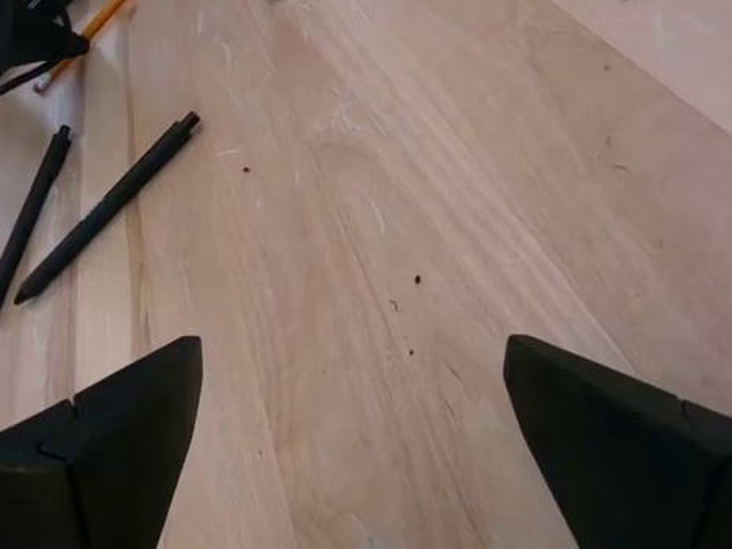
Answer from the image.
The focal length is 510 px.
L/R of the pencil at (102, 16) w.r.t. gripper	Left.
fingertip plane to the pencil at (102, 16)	14.3 in.
